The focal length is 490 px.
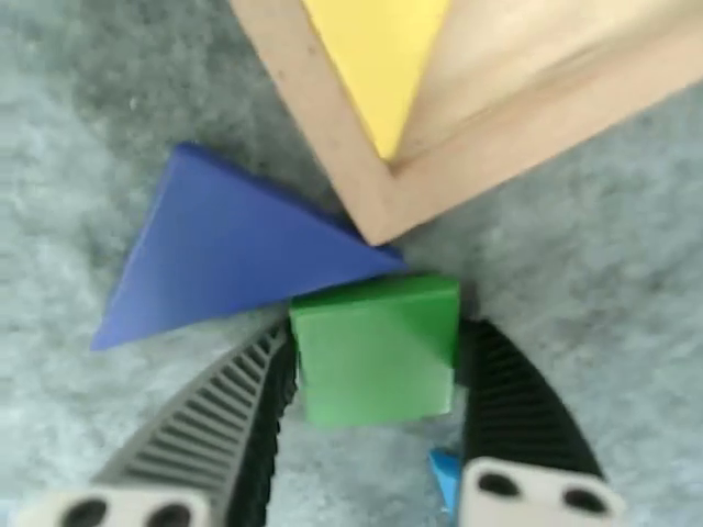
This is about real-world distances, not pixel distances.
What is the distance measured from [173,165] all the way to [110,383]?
6.3 cm

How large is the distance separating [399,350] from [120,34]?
0.081 meters

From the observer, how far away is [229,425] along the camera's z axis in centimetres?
8.8

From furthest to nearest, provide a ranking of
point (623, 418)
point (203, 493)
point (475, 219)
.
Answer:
point (623, 418), point (475, 219), point (203, 493)

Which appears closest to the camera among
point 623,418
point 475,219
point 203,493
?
point 203,493

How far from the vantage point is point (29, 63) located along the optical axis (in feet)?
0.283

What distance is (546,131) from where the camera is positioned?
89 mm

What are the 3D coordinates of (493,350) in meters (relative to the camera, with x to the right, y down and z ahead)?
(0.030, 0.018, 0.106)

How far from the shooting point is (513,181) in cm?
10.2

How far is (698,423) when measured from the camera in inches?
5.46

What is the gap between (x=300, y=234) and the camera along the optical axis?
9.5cm

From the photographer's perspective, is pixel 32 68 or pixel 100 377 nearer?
pixel 32 68

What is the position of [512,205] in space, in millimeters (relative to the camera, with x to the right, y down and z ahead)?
(34, -12, 105)

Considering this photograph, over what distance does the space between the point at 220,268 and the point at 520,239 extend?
2.51 inches

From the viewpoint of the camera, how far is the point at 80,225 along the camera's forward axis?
0.329 ft

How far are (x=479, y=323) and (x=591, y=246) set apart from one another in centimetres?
3.0

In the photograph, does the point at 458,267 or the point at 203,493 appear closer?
the point at 203,493

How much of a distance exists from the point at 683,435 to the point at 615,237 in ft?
0.238

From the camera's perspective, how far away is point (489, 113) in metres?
0.092

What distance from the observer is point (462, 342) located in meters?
0.111

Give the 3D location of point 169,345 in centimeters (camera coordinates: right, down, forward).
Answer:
(-4.2, 1.9, 11.6)

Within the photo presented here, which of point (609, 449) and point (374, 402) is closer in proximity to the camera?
point (374, 402)
